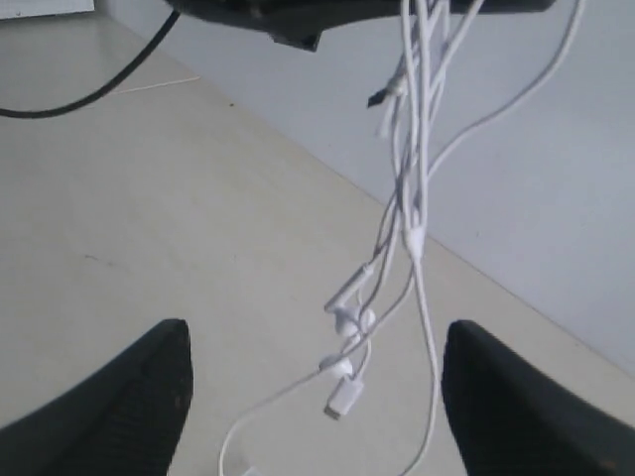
point [17, 419] camera distance - 39 centimetres
point [323, 393]/point [436, 333] closer to camera - Point [323, 393]
farther target (point [22, 333], point [472, 202]) - Point [472, 202]
point [593, 310] depth - 50 centimetres
point [606, 220] depth - 46 centimetres
